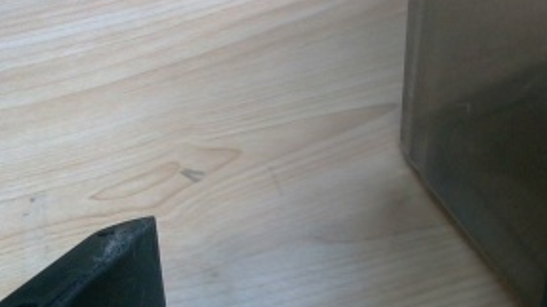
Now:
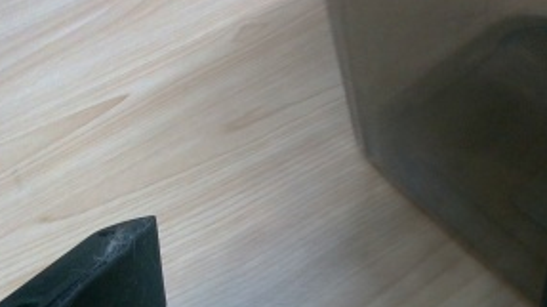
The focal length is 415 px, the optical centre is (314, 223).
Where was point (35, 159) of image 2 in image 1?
[294, 159]
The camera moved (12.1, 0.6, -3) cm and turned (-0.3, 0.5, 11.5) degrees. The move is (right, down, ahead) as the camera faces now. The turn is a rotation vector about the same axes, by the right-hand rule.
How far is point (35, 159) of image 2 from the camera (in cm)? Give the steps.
Same point in image 1: (294, 159)
Lens distortion: small
Without the rotation = (294, 159) rotated by (0.3, -0.5, -11.5) degrees = (278, 162)
Parallax in x = 278 - 35 = 243 px
Pixels from centre = 278 - 314 = -36 px
Depth = (focal length * move right - pixels from centre * move ahead) / parallax = (415 * 12.1 - (-36) * (-3)) / 243 = (5021.5 - 108) / 243 = 4913.5 / 243 = 20.2 cm
